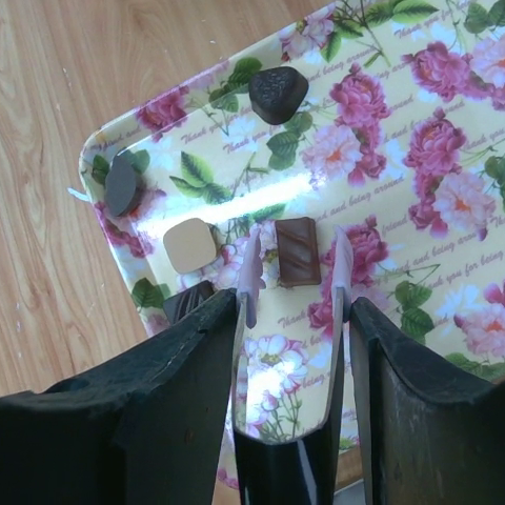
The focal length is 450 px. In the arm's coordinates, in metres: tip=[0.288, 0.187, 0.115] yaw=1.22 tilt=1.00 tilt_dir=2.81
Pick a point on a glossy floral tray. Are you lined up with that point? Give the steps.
Glossy floral tray: pixel (492, 142)
Spot straight below the gripper: (307, 304)
Gap right in the image ≈ 0.101 m
Gap up in the image ≈ 0.086 m
Image right, in the arm's axes = (cos(yaw), sin(yaw)) = (cos(1.22), sin(1.22)) = (0.344, 0.939)
Image up, in the arm's axes = (-sin(yaw), cos(yaw)) = (-0.939, 0.344)
Move = gap right × image right + gap up × image up = 0.101 × (0.344, 0.939) + 0.086 × (-0.939, 0.344) = (-0.046, 0.124) m
New position = tip + move = (0.288, 0.187) + (-0.046, 0.124) = (0.242, 0.311) m
Length of the move = √((-0.046)² + 0.124²) = 0.132 m
Lined up (within 0.02 m)? 0.132 ≥ 0.02, so no
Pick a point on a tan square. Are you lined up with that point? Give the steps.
Tan square: pixel (188, 241)
Spot straight below the gripper: (307, 304)
Gap right in the image ≈ -0.065 m
Gap up in the image ≈ 0.035 m
Image right, in the arm's axes = (cos(yaw), sin(yaw)) = (cos(1.22), sin(1.22)) = (0.344, 0.939)
Image up, in the arm's axes = (-sin(yaw), cos(yaw)) = (-0.939, 0.344)
Move = gap right × image right + gap up × image up = -0.065 × (0.344, 0.939) + 0.035 × (-0.939, 0.344) = (-0.055, -0.049) m
New position = tip + move = (0.288, 0.187) + (-0.055, -0.049) = (0.233, 0.138) m
Length of the move = √((-0.055)² + (-0.049)²) = 0.074 m
Lined up (within 0.02 m)? 0.074 ≥ 0.02, so no
